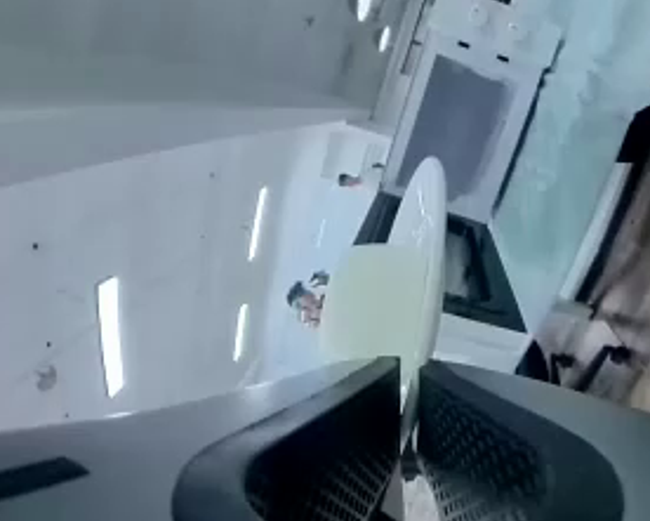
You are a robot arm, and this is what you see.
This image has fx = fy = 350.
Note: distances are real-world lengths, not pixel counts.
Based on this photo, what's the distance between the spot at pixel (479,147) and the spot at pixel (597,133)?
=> 26.3 centimetres
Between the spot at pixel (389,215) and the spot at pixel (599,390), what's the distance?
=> 128.5 centimetres
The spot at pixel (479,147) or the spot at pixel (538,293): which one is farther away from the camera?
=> The spot at pixel (479,147)
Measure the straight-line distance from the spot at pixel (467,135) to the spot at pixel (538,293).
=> 34.4 centimetres
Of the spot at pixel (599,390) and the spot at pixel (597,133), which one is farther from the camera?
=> The spot at pixel (599,390)
